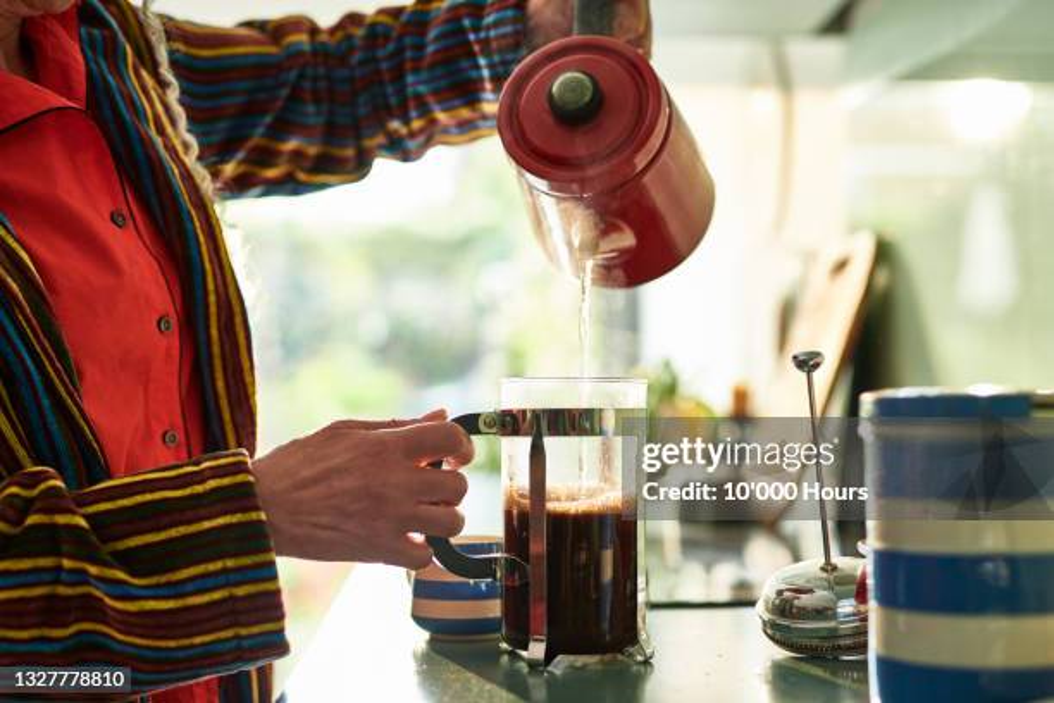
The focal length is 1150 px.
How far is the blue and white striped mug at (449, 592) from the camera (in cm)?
92.1
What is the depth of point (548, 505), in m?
0.81
